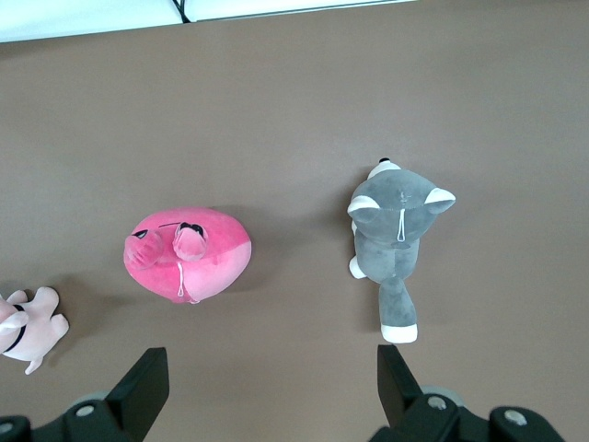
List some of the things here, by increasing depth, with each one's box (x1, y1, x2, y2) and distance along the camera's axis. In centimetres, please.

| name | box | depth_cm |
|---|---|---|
| pink plush toy | [124, 207, 251, 303] | 44.0 |
| gray plush dog | [348, 158, 456, 343] | 46.2 |
| pink plush toy | [0, 287, 69, 375] | 57.0 |

